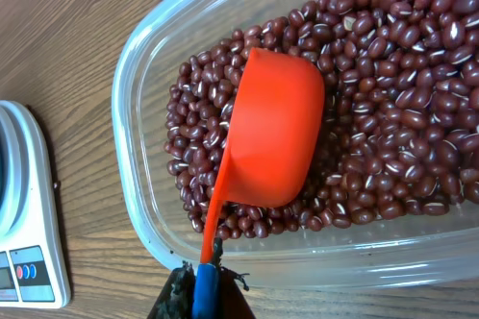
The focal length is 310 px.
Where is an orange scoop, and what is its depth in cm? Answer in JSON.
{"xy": [276, 118], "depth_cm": 10.8}
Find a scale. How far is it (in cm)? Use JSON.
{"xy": [19, 245], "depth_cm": 31.0}
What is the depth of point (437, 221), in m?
0.103
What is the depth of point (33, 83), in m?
0.337
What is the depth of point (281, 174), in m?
0.111
